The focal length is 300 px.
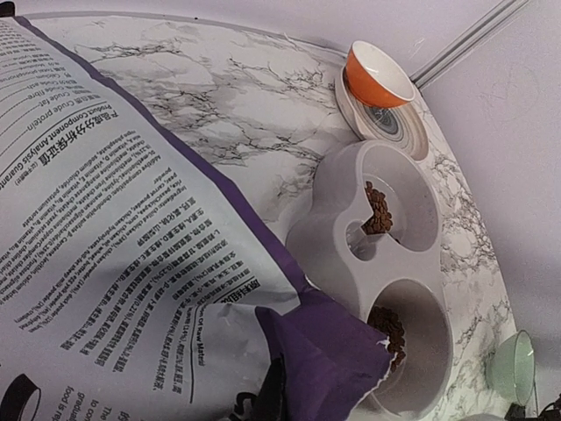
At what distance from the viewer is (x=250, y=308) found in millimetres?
110

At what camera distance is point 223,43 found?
0.323m

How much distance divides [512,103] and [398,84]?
31.9cm

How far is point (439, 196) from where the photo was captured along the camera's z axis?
439 mm

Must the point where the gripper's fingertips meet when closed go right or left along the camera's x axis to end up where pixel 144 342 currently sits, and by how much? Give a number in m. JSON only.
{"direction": "left", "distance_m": 0.048}

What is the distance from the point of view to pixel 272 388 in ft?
0.235

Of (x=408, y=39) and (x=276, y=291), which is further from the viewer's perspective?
(x=408, y=39)

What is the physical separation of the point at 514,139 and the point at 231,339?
66.0cm

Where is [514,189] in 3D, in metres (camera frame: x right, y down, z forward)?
(0.475, -0.057, 0.489)

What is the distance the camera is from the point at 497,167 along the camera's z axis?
517mm

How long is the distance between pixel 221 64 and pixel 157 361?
0.318 metres

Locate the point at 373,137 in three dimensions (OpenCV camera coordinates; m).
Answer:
(0.108, -0.098, 0.346)

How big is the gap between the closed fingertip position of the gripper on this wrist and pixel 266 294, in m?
0.041

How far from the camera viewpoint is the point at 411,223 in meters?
0.336

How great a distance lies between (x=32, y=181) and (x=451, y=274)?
0.456 meters

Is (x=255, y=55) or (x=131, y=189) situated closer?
(x=131, y=189)

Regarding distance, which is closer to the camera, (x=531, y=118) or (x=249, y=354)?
(x=249, y=354)

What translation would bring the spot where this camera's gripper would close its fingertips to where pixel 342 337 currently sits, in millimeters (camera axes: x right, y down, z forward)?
(21, -6, 14)

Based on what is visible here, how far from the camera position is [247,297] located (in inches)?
4.89

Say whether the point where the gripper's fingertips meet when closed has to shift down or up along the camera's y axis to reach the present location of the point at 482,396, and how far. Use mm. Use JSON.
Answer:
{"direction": "down", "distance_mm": 222}

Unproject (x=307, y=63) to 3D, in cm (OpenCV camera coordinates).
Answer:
(3.1, -22.4, 39.4)

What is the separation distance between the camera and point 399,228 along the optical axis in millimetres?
333

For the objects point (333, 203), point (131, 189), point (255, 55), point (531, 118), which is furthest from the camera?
point (531, 118)

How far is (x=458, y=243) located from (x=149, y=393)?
46.9cm

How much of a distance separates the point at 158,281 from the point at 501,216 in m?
0.653

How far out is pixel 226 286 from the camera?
120 millimetres

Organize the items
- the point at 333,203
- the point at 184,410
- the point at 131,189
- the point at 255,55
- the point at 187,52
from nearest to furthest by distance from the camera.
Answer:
the point at 184,410, the point at 131,189, the point at 333,203, the point at 187,52, the point at 255,55
